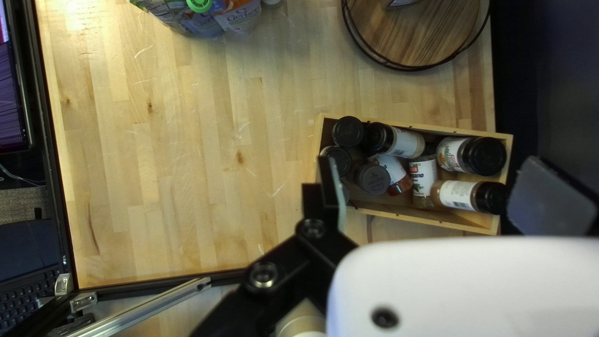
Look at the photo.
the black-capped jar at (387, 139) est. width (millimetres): 42
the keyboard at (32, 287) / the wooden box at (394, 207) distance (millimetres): 822
